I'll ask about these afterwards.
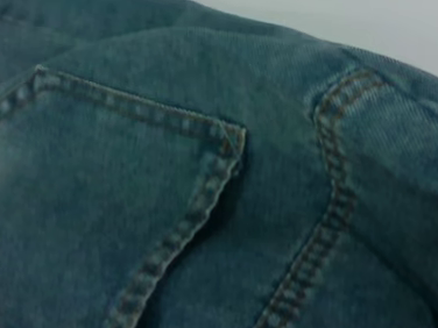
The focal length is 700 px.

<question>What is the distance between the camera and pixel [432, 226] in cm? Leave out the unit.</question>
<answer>19.9</answer>
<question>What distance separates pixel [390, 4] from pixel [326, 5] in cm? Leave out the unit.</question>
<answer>3.0</answer>
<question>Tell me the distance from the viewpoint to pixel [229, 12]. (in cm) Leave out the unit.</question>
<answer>34.8</answer>
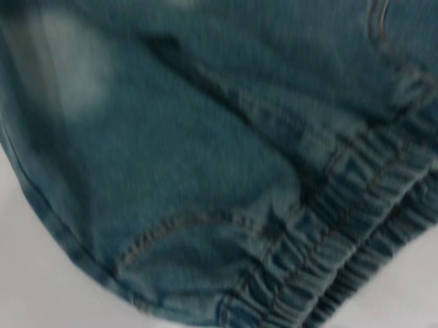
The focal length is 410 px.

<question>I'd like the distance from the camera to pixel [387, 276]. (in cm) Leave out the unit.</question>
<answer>23.4</answer>
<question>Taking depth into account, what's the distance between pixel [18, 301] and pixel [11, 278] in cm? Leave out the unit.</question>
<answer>2.0</answer>
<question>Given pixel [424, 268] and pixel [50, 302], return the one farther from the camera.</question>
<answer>pixel [50, 302]</answer>
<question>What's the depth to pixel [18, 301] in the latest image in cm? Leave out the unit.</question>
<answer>31.6</answer>
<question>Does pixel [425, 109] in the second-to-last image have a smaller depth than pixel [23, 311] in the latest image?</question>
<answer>yes</answer>
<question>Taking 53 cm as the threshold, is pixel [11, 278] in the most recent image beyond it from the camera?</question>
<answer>no</answer>
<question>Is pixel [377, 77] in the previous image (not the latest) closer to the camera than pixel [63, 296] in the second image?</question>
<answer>yes</answer>
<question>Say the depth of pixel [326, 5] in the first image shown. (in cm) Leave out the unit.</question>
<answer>32.5</answer>
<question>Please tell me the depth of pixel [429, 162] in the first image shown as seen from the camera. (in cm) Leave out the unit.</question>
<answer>19.9</answer>
